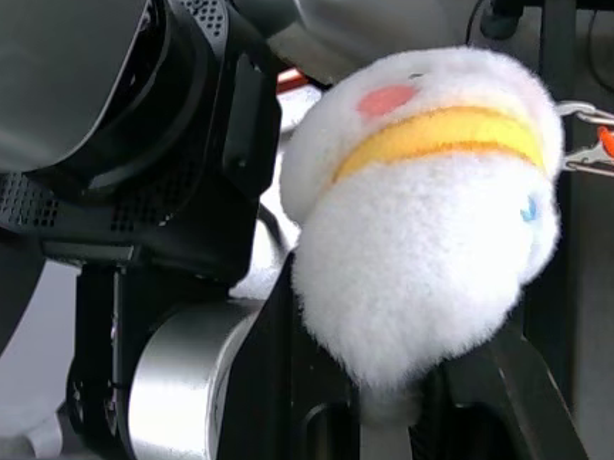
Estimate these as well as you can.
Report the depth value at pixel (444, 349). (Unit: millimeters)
63

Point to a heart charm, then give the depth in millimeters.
No heart charm in view.

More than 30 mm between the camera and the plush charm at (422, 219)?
Yes.

